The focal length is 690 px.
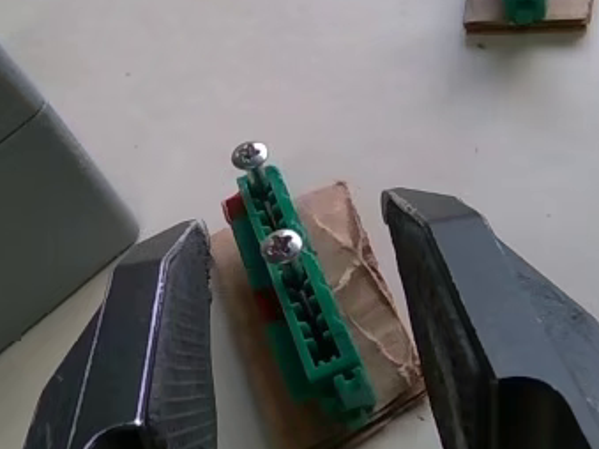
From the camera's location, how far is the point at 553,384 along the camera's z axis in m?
0.064

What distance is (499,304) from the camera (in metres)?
0.072

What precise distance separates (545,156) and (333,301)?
5.4 centimetres

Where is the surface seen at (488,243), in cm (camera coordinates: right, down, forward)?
(2.1, 0.2, 8.0)

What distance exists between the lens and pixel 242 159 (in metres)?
0.110

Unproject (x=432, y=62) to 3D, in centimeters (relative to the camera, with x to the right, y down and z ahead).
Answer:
(2.8, -3.4, 14.7)

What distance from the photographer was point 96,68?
0.555 feet

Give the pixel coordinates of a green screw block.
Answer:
(301, 289)

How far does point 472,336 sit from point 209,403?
3.7 centimetres

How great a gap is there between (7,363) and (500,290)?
100 mm

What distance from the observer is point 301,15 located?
0.165 m

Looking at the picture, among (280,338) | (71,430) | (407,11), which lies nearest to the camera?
(71,430)

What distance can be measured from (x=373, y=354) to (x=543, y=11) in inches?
3.17

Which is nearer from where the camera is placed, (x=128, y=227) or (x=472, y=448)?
(x=472, y=448)

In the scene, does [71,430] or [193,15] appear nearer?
[71,430]

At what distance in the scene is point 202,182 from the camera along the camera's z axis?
0.141m

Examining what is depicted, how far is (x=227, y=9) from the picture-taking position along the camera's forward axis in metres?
0.172

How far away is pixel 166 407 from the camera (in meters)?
0.069
